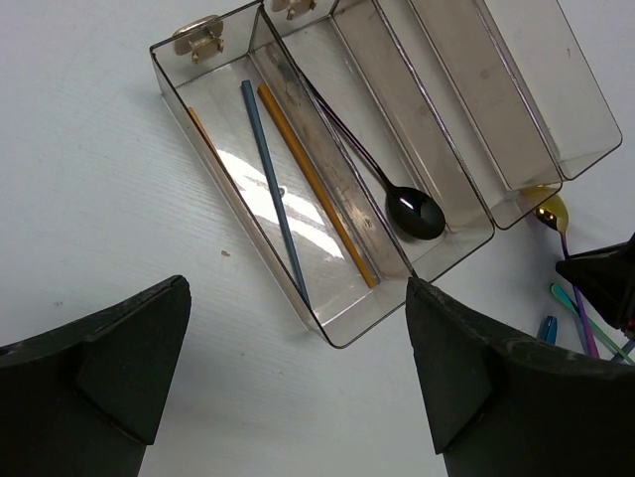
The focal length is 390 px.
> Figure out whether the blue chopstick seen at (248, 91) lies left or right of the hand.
The answer is left.
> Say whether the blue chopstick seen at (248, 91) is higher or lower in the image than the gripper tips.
The blue chopstick seen at (248, 91) is higher in the image.
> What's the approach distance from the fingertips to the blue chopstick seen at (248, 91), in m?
0.204 meters or so.
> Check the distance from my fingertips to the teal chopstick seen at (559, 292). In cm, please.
The teal chopstick seen at (559, 292) is 34.6 centimeters away.
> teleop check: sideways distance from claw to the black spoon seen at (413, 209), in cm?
Close to 9.0 centimeters right.
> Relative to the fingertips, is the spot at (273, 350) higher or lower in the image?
The spot at (273, 350) is lower in the image.
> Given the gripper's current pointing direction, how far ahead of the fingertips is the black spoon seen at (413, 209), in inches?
Roughly 5.8 inches ahead of the tips.
